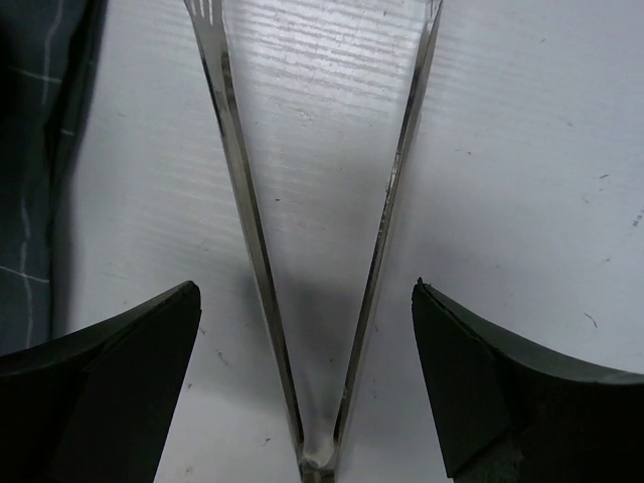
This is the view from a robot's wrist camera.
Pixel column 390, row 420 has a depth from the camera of 19.8 centimetres.
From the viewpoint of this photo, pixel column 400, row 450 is 20.4 centimetres away.
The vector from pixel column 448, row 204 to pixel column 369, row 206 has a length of 3.3 centimetres.
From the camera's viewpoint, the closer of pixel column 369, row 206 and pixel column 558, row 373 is pixel column 558, row 373.
